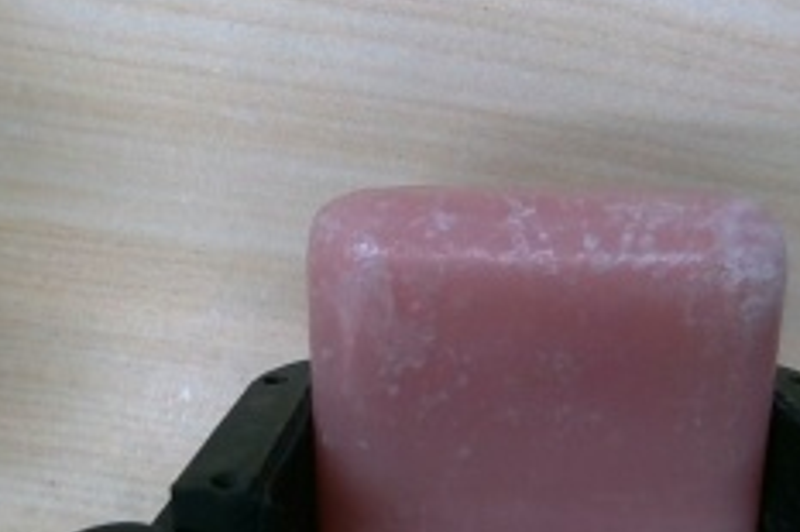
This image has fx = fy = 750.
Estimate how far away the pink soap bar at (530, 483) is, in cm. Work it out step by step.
True size ≈ 4.5 cm
Endpoints: (321, 483), (757, 483)
Size in pixels = 757 − 321 = 436 px
Depth = focal length × true size / size in pixels = 750 × 4.5 / 436 = 7.7 cm
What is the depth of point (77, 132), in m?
0.124
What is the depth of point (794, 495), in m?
0.081
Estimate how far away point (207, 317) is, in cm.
12.9
